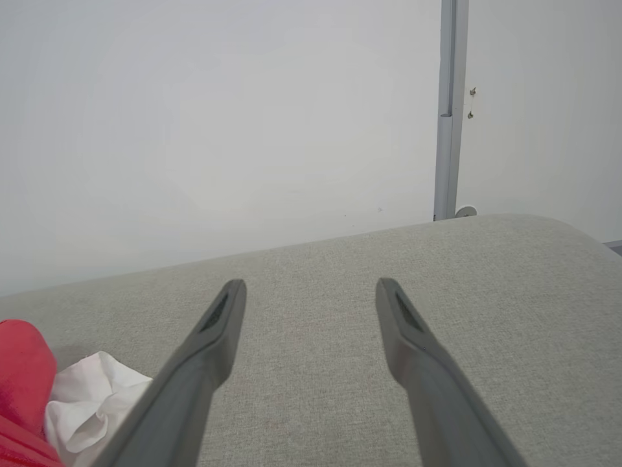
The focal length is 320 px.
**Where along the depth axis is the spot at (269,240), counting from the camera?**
Approx. 61.1 centimeters.

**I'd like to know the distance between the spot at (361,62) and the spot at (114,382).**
Approx. 49.4 centimeters.

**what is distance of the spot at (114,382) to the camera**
Approx. 27.3 centimeters.

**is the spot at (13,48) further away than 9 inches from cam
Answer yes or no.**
Yes.

